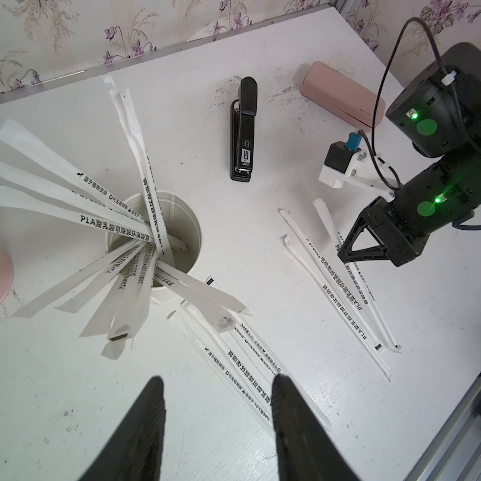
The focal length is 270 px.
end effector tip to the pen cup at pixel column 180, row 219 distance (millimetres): 232
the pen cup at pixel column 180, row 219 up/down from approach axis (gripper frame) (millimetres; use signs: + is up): -35
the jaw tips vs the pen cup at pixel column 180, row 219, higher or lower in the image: lower
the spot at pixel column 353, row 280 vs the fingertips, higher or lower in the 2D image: higher
